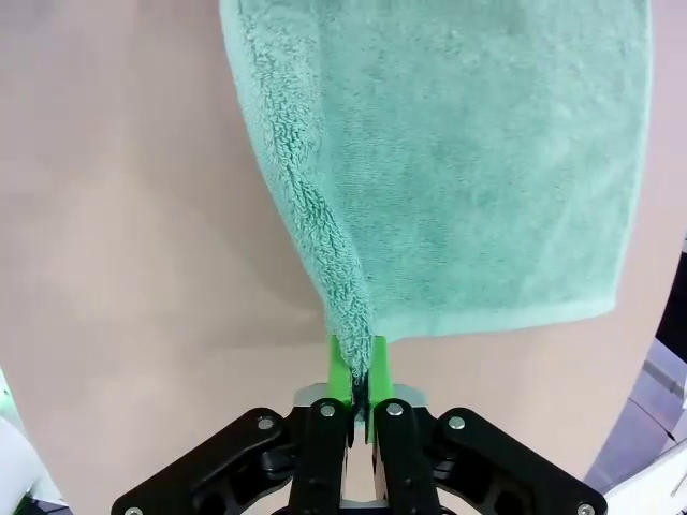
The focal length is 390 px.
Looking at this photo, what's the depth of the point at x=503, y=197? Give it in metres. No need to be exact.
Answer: It's 0.22m away.
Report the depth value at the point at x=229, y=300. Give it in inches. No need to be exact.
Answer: 8in from the camera.
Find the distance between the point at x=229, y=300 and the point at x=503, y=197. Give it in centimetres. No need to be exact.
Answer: The distance is about 18cm.
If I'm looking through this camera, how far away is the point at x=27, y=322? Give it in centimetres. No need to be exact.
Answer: It's roughly 19cm from the lens.
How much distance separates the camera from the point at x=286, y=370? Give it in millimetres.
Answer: Approximately 235mm.
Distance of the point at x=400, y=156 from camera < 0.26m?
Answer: yes
